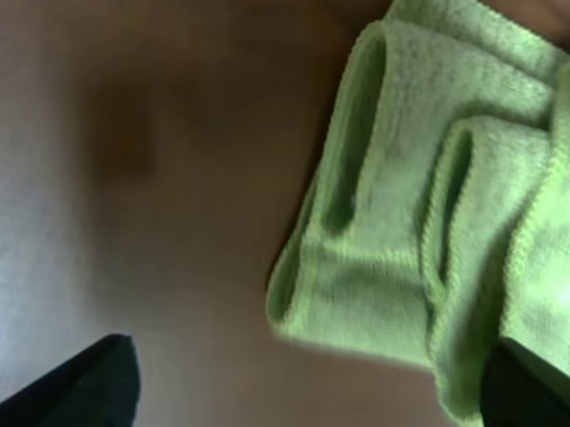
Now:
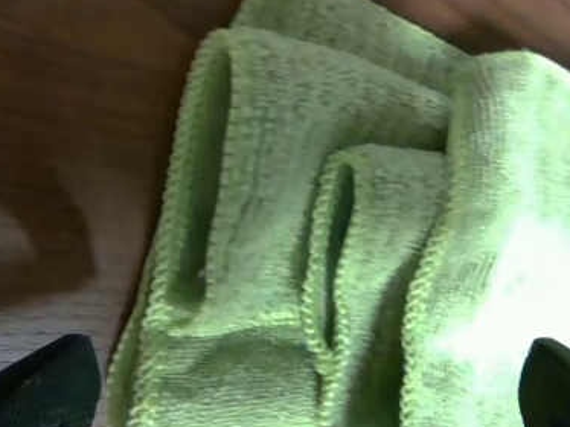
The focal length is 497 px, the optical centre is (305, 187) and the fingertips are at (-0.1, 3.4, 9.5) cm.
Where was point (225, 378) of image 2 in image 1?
[358, 292]
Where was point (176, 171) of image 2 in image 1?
[334, 127]
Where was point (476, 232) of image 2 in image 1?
out of view
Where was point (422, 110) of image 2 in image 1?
[530, 95]
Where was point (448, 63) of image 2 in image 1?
[554, 62]
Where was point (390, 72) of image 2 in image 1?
[504, 63]
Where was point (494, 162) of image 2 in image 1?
out of view
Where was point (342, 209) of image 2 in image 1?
[459, 168]
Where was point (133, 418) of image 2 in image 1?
[292, 303]
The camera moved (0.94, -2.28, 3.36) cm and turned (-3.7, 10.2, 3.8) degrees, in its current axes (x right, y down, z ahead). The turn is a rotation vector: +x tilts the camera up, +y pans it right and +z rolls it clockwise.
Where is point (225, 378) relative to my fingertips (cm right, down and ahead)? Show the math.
Match in image 1: (358, 292)
Lens distortion: small
Without the rotation = (358, 292) rotated by (3.7, -10.2, -3.8) degrees = (275, 258)
Parallax in y = 258 - 378 = -120 px
Pixels from centre = 258 - 187 = 71 px
Depth = (focal length * move down - pixels from centre * move ahead) / parallax = (497 * (-2.28) - 71 * 3.36) / (-120) = (-1133.16 - 238.56) / (-120) = -1371.72 / (-120) = 11.4 cm
Right of the camera = (x - centre x) * depth / focal length = (225 - 305) * 11.4 / 497 = -1.8 cm
Down from the camera = (y - centre y) * depth / focal length = (378 - 187) * 11.4 / 497 = 4.4 cm
Offset = (right, down, depth) - fingertips = (-1.8, 4.4, 11.4) - (-0.1, 3.4, 9.5) = (-1.7, 1.0, 1.9) cm
Is that point where the fingertips would close? maybe
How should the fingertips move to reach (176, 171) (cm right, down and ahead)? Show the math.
Match in image 1: (334, 127)
Lens distortion: small
Without the rotation = (334, 127) rotated by (3.7, -10.2, -3.8) degrees = (240, 95)
Parallax in y = 95 - 171 = -76 px
Pixels from centre = 95 - 187 = -92 px
Depth = (focal length * move down - pixels from centre * move ahead) / parallax = (497 * (-2.28) - (-92) * 3.36) / (-76) = (-1133.16 - (-309.12)) / (-76) = -824.04 / (-76) = 10.8 cm
Right of the camera = (x - centre x) * depth / focal length = (176 - 305) * 10.8 / 497 = -2.8 cm
Down from the camera = (y - centre y) * depth / focal length = (171 - 187) * 10.8 / 497 = -0.3 cm
Offset = (right, down, depth) - fingertips = (-2.8, -0.3, 10.8) - (-0.1, 3.4, 9.5) = (-2.7, -3.7, 1.3) cm
Is that point where the fingertips would close? no
